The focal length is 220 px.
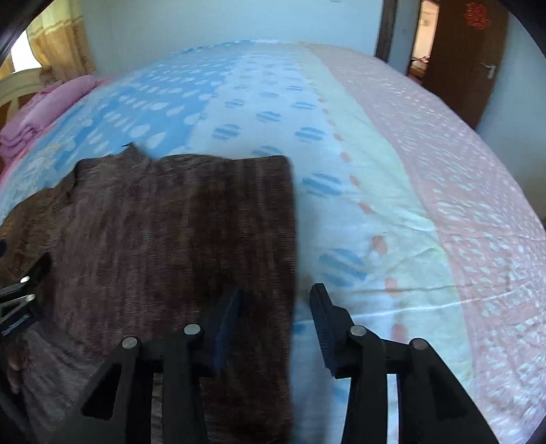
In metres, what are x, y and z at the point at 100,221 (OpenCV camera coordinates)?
(-0.141, -0.002, 0.135)

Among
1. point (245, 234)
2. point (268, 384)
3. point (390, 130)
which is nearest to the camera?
point (268, 384)

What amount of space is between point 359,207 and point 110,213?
19.8 cm

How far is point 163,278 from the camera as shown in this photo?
0.366 ft

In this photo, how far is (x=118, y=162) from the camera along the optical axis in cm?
17.9

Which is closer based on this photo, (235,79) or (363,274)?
(363,274)

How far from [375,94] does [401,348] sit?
0.411 meters

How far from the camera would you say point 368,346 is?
2.34 inches

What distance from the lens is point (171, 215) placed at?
0.135 meters

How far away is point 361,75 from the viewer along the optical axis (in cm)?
39.5

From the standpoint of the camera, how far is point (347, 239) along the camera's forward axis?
13.6cm

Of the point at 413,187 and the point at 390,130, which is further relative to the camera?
the point at 390,130

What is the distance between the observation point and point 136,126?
247 millimetres

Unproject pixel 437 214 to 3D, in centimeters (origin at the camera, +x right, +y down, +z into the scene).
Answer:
(14.5, -0.8, 14.9)

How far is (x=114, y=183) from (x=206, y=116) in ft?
0.446

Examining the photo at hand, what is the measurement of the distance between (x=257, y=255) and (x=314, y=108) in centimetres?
21.8

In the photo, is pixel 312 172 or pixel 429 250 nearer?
pixel 429 250

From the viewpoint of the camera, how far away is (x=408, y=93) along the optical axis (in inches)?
13.91

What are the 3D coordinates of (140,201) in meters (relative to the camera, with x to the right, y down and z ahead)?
(-0.102, -0.017, 0.143)

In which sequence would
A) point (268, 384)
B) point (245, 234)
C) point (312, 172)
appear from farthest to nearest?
point (312, 172), point (245, 234), point (268, 384)

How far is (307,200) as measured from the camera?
15.6cm

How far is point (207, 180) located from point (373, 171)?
0.467 ft

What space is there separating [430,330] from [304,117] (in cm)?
24.1
